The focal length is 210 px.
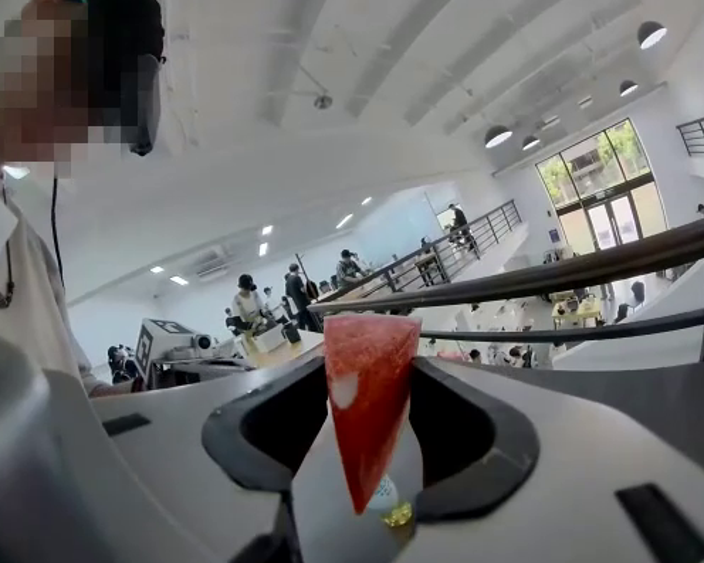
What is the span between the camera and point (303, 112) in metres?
2.029

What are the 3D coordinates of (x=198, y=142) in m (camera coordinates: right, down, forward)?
(-1.645, -1.404, 1.720)

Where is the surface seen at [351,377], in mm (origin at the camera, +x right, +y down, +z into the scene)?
(-1, 41, 87)

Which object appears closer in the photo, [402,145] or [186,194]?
[186,194]

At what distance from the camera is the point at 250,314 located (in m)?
2.470

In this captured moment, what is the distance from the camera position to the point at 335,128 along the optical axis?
2.446 metres

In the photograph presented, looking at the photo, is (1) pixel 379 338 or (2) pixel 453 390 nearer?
(2) pixel 453 390

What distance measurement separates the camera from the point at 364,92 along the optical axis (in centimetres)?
198.6

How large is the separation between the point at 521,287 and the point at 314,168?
2.498m

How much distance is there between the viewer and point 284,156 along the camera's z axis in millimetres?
2188

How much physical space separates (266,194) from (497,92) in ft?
12.341

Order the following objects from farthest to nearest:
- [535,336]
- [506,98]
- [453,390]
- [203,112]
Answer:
1. [506,98]
2. [203,112]
3. [535,336]
4. [453,390]

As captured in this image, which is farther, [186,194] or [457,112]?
[457,112]

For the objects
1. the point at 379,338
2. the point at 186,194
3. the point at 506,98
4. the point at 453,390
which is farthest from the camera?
the point at 506,98

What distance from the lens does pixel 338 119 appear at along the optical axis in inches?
92.62

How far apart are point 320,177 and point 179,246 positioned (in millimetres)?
1699

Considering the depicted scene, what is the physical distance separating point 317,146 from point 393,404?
113.05 inches

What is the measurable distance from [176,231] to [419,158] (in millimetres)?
3477

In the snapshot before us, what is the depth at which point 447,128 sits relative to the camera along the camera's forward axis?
306.6 centimetres

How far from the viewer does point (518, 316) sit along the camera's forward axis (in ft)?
11.470

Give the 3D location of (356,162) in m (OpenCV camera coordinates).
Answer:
(0.050, -1.582, 2.589)

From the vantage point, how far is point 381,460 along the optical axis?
0.090m

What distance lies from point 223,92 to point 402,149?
2.534 m
